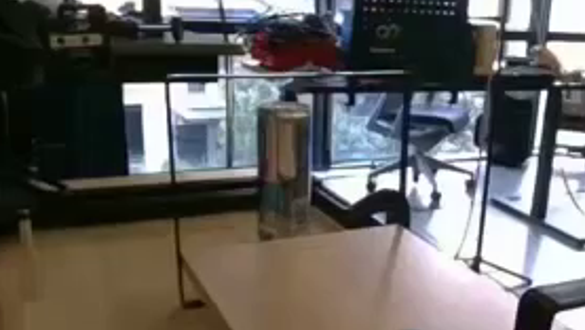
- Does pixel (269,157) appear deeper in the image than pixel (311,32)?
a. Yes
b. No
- b
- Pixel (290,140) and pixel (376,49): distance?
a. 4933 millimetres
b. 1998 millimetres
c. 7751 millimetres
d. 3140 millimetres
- b
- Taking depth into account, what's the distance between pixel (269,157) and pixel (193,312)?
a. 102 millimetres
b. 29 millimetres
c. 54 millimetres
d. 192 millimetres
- d
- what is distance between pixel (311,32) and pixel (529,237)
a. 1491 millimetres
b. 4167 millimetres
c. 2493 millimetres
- a
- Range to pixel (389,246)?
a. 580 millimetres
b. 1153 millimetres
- a
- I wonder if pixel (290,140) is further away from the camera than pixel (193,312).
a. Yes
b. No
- a
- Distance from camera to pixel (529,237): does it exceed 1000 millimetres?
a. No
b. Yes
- b
